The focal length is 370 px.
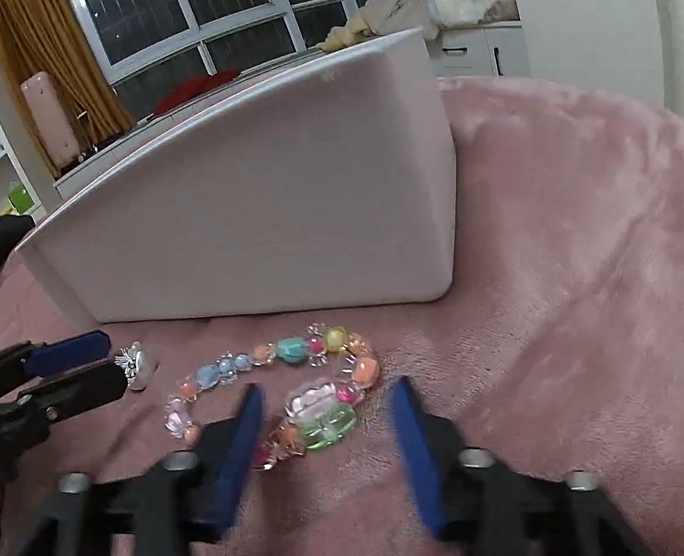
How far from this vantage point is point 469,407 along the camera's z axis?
0.341 ft

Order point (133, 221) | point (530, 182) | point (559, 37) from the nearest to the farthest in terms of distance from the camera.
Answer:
point (133, 221)
point (530, 182)
point (559, 37)

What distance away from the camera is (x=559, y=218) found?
15.1 centimetres

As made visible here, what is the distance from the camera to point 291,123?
0.347 feet

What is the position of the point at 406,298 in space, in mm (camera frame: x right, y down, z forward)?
(27, 8, 150)

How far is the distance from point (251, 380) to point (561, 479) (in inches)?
4.72

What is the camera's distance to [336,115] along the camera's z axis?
101 mm

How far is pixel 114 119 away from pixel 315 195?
228.1 centimetres

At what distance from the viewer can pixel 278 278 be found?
16.1 cm

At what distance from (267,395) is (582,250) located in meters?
0.145

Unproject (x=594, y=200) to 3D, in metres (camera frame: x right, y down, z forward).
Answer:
(0.129, -0.041, 0.152)

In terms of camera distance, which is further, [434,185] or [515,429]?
[434,185]

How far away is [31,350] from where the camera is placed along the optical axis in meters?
0.156

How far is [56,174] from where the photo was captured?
144.6 centimetres

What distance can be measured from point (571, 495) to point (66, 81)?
7.936ft

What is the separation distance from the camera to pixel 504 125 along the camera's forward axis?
24.1 centimetres

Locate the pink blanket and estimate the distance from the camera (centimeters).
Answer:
(628,316), 9.7 centimeters

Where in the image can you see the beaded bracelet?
(281,387)

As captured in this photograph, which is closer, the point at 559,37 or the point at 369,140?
the point at 369,140
